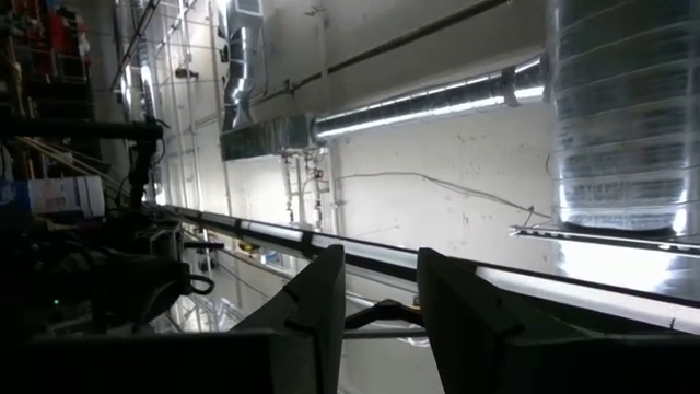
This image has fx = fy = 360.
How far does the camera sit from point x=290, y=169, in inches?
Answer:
148.9
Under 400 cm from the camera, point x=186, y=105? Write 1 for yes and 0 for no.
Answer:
0
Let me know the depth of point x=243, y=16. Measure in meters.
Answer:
4.055
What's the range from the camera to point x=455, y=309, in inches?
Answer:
3.1
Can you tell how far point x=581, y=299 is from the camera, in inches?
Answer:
41.5
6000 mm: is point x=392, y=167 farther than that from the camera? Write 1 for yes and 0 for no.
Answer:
0
